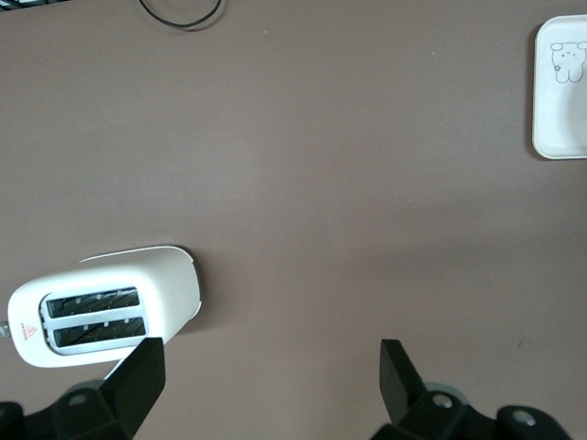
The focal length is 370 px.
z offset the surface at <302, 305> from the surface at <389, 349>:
0.498 meters
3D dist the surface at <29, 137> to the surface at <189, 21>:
0.339 meters
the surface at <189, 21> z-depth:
0.605 meters
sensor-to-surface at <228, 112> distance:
0.615 meters
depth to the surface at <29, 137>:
0.631 meters
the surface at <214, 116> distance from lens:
0.616 meters
